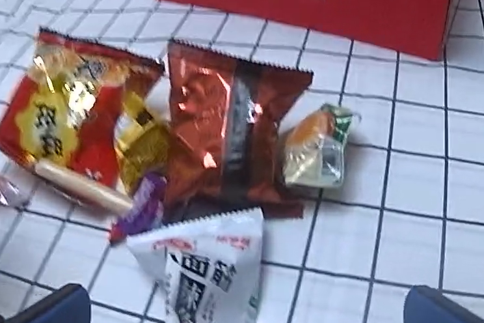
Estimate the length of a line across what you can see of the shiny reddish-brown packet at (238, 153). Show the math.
True span ≈ 8.5 cm
Edge pixels: (237, 207), (240, 59)
Span in pixels = √((240 - 237)² + (207 - 59)²) = 148 px
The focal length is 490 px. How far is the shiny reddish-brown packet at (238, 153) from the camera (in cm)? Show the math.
Depth = focal length · true span / span in pixels = 490 · 8.5 / 148 = 28.1 cm
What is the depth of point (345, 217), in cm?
27.7
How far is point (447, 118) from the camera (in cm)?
31.8
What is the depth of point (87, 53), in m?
0.31
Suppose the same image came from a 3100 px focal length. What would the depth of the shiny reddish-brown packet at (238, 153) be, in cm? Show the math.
Depth = focal length · true span / span in pixels = 3100 · 8.5 / 148 = 178.0 cm
